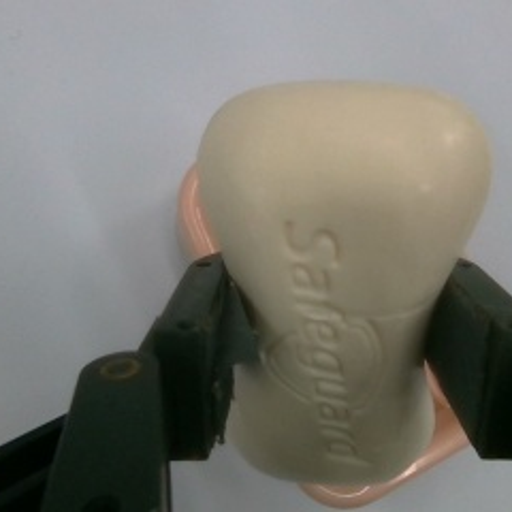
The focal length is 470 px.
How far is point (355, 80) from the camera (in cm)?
19.9
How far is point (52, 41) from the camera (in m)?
0.18
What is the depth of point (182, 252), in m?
0.18
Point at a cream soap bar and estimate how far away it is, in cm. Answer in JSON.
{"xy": [342, 165], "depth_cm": 7.1}
